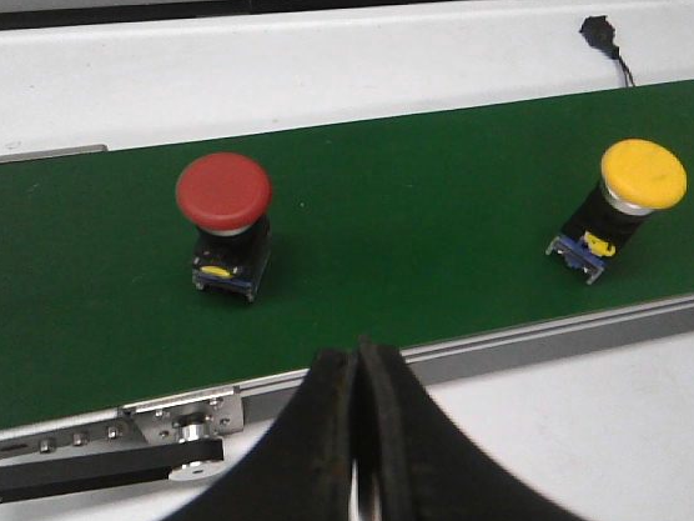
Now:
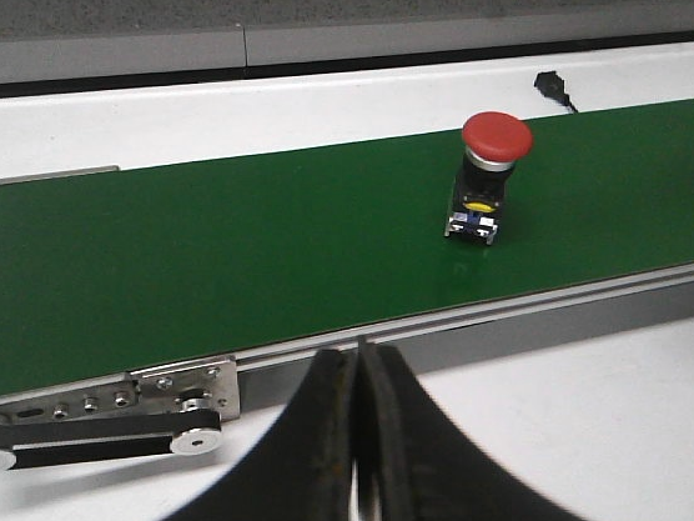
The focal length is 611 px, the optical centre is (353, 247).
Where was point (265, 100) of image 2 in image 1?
[273, 42]
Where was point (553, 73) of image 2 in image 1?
[603, 18]
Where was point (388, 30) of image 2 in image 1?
out of view
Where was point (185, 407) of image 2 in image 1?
[184, 436]
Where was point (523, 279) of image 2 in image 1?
[561, 298]
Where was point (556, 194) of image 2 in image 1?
hidden
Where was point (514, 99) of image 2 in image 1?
[557, 48]
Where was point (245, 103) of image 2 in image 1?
[250, 45]
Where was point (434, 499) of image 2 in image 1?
on the gripper
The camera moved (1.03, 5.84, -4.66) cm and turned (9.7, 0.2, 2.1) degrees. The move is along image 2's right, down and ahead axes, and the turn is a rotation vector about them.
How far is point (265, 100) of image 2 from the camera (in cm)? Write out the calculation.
Same point in image 1: (273, 42)
Lens distortion: small
Corrected for the turn = (273, 42) rotated by (-9.7, -0.2, -2.1) degrees = (269, 155)
Parallax in y = 155 - 100 = 55 px
Pixels from centre = 155 - 247 = -92 px
Depth = (focal length · move down - pixels from centre · move ahead) / parallax = (611 · 5.84 - (-92) · (-4.66)) / 55 = (3568.24 - 428.72) / 55 = 3139.52 / 55 = 57.1 cm
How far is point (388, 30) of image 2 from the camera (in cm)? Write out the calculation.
Same point in image 1: out of view, so can't triangulate
Depth ≈ 58.0 cm
